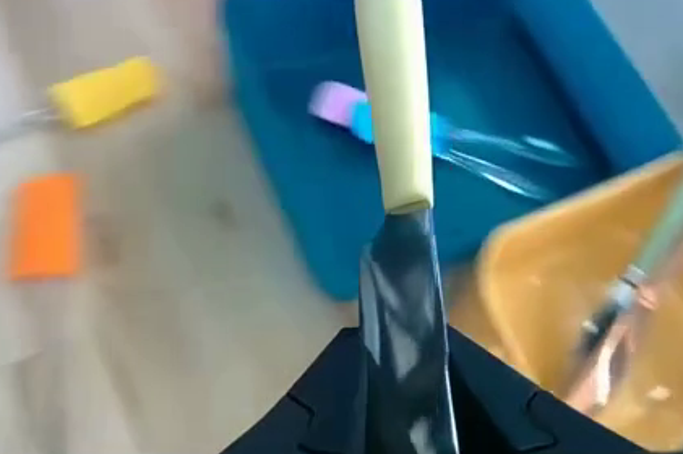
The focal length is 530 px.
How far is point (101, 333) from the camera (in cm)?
27.2
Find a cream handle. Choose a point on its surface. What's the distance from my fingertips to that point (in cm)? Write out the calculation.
Where the fingertips would meet: pixel (407, 353), depth ≈ 10.9 cm
Cream handle: pixel (388, 8), depth ≈ 13.2 cm
Ahead = object depth - fingertip depth = 13.2 - 10.9 = 2.3 cm
Right of the fingertips ≈ -0.2 cm
Down from the fingertips ≈ -8.3 cm
Total distance = sqrt(ahead^2 + right^2 + down^2) = sqrt(2.3^2 + (-0.2)^2 + (-8.3)^2) = 8.6 cm
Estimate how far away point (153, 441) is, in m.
0.261
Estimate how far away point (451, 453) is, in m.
0.079
